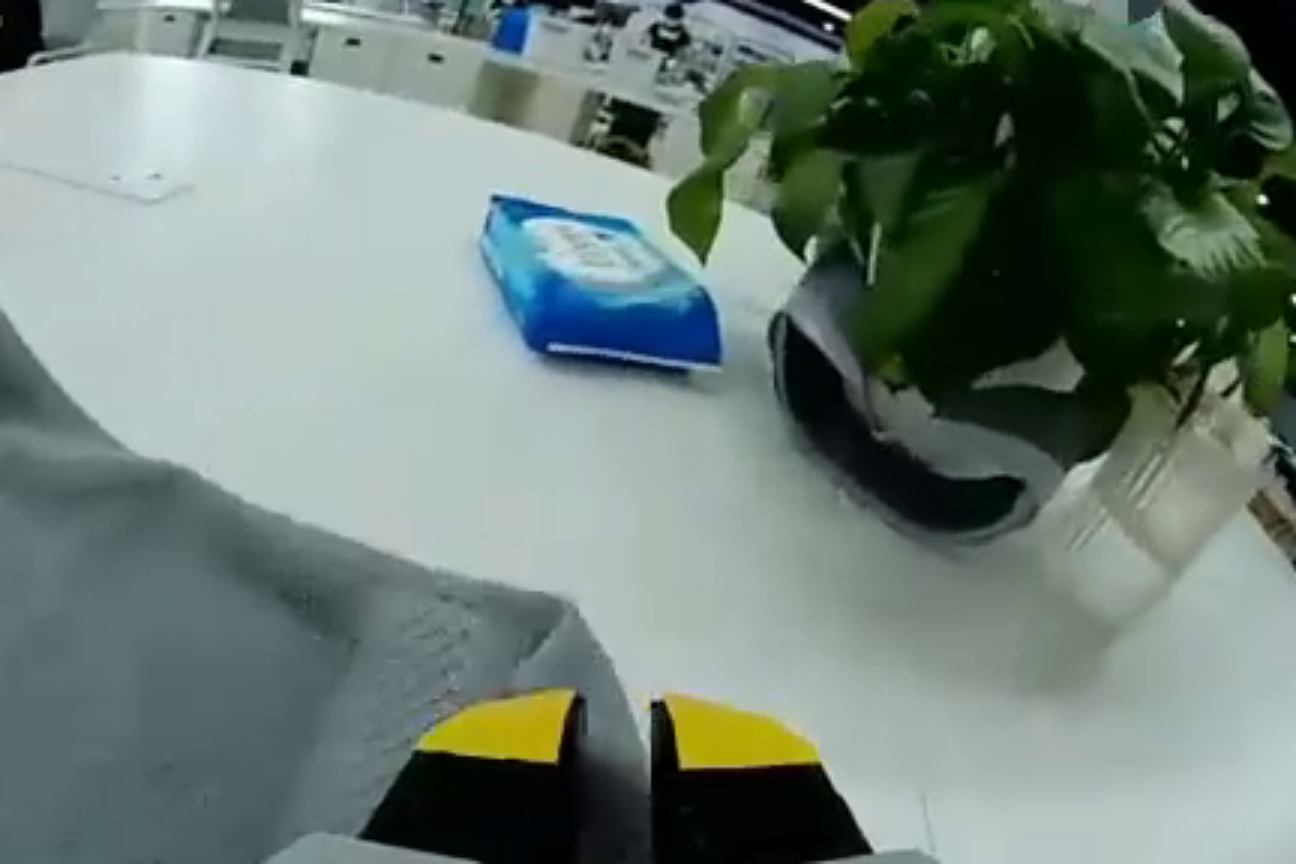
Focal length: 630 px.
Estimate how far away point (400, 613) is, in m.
0.144
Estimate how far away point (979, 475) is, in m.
0.255
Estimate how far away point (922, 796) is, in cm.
15.5
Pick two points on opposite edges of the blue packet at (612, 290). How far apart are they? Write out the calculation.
Physical size ≈ 13.0 cm
Edges: (490, 267), (714, 310)
Apparent size = √((714 − 490)² + (310 − 267)²) = 228 px
